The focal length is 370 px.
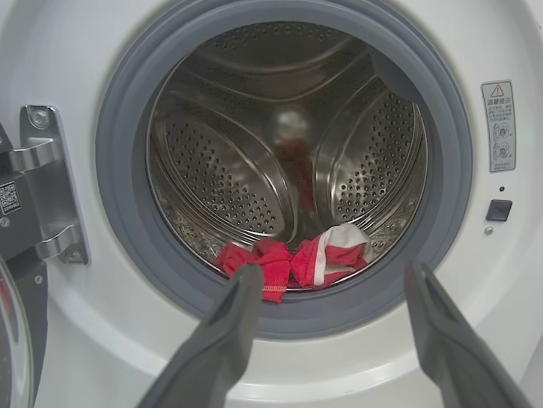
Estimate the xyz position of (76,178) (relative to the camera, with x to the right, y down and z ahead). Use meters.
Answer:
(-0.157, -0.020, 0.322)

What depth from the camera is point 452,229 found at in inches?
12.86

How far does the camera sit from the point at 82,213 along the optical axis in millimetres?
335

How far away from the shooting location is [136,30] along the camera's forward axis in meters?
0.275

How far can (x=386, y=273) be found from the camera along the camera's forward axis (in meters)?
0.382

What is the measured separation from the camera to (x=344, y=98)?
0.610 m

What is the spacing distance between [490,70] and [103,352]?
438mm

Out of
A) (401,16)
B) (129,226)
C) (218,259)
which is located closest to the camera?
(401,16)

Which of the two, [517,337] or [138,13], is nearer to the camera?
[138,13]

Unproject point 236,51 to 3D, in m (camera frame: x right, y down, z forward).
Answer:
(-0.051, -0.232, 0.571)

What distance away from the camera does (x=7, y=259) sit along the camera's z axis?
0.273m

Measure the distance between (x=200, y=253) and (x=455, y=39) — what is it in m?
0.337

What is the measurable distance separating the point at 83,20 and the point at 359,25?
0.640 feet

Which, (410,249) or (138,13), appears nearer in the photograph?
(138,13)

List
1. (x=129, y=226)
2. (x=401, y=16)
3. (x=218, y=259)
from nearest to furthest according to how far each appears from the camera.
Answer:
(x=401, y=16)
(x=129, y=226)
(x=218, y=259)

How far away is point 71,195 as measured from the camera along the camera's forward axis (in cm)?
32.3

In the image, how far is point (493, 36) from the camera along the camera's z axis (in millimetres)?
257

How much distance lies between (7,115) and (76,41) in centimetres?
7.6

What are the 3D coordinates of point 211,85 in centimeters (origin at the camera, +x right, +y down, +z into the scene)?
(-9.3, -18.9, 60.9)

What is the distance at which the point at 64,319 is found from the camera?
362 millimetres

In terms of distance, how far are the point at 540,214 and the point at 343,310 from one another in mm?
218

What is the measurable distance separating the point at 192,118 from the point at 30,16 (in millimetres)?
367
